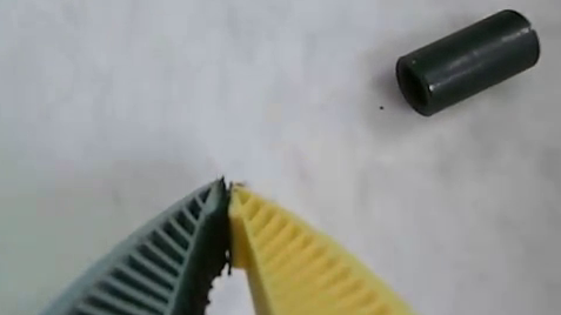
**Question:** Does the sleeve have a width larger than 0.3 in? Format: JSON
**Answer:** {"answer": true}

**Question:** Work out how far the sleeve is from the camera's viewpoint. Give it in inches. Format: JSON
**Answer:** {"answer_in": 6}

